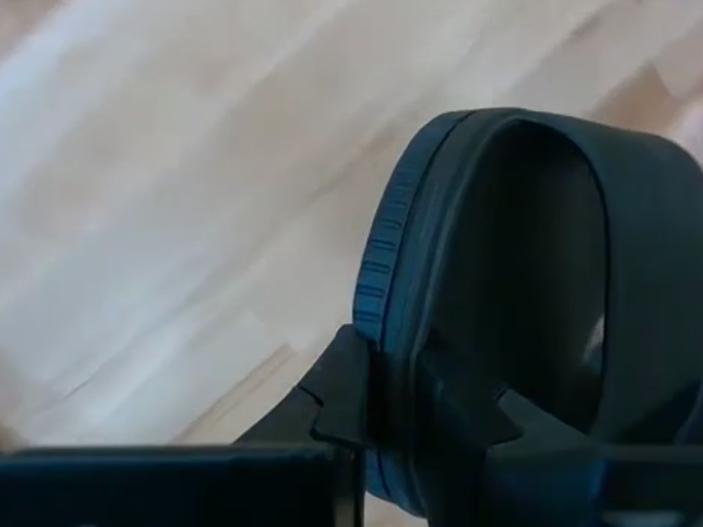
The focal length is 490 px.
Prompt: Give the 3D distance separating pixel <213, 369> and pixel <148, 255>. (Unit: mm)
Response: About 79 mm.

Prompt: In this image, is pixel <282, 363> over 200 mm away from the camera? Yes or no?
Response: Yes.

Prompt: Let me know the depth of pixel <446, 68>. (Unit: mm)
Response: About 275 mm.

